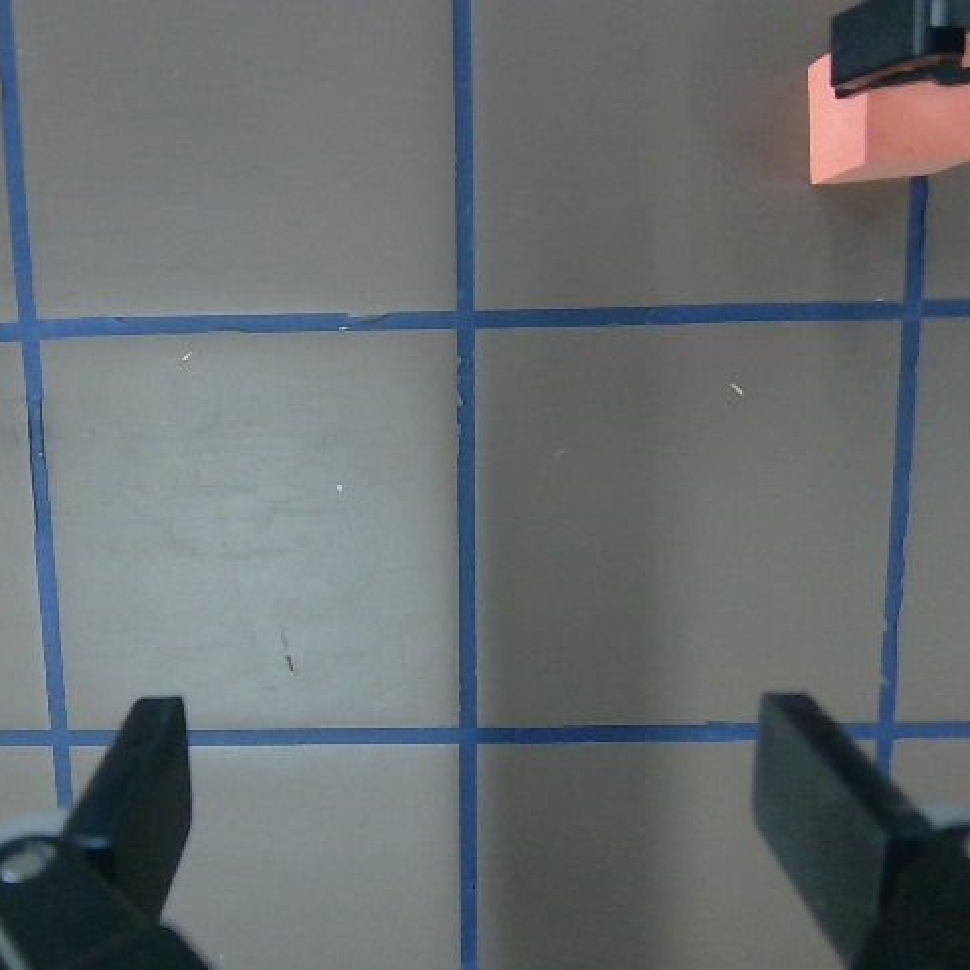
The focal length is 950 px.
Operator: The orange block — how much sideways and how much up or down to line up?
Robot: Adjust 0.214 meters right and 0.140 meters up.
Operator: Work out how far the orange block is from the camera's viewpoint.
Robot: 0.433 meters or so.
